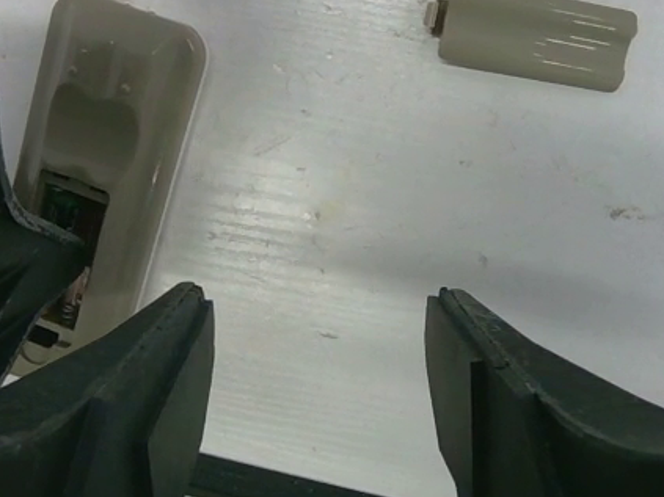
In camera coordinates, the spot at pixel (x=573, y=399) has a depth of eight centimetres.
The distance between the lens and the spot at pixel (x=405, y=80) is twenty-one centimetres.
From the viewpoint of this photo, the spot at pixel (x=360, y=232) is twenty-three centimetres away.
